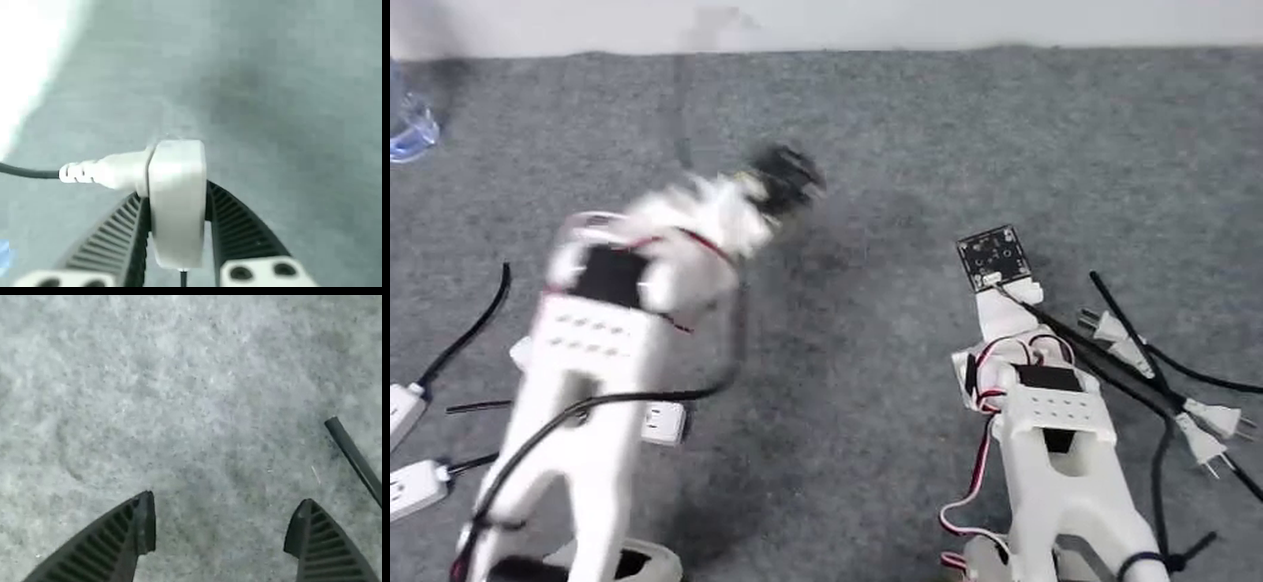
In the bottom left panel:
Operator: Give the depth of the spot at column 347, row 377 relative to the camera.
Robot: Somewhere near 147mm.
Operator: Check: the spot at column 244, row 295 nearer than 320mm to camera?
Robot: Yes
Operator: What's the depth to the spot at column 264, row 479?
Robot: It's roughly 141mm from the lens.
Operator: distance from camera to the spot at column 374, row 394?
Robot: Approximately 148mm.
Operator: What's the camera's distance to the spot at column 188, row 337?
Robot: The depth is 137mm.
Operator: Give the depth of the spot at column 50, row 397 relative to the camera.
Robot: Estimated at 130mm.
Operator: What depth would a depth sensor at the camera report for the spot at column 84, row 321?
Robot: Its depth is about 132mm.
